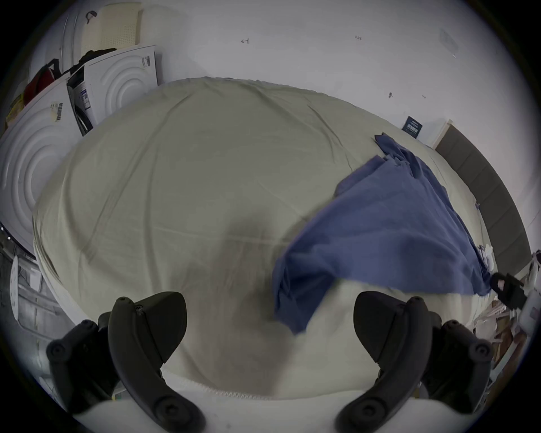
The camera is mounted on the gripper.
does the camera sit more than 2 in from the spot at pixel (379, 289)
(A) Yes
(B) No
A
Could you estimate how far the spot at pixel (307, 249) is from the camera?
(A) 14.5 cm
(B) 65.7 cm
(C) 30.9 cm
A
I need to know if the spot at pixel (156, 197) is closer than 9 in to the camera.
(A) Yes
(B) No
A
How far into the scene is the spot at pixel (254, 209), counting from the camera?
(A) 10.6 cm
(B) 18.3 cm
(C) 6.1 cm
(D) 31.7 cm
B
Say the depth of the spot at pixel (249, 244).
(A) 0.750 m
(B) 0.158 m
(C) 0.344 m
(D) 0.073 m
B
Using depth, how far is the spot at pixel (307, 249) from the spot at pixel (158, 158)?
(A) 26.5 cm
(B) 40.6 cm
A
